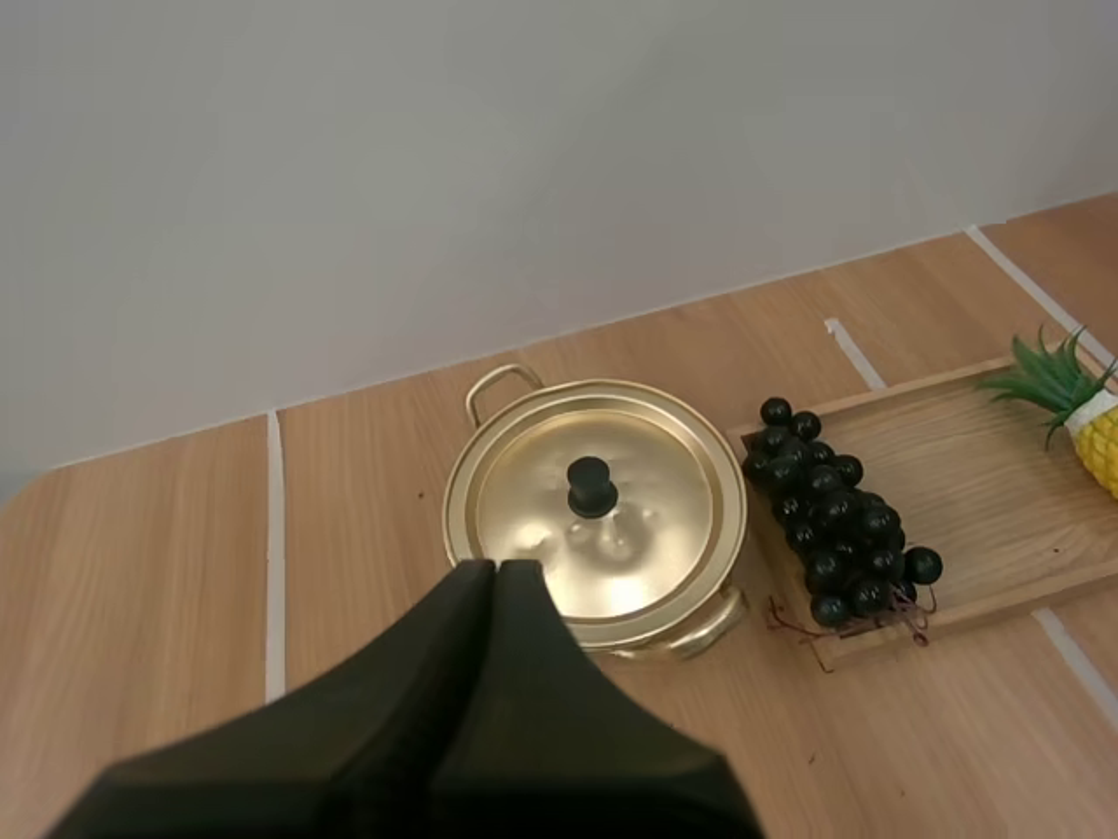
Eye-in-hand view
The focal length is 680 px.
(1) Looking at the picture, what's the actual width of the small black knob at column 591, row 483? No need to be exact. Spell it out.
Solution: one inch
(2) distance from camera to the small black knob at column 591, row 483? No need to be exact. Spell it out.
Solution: fourteen inches
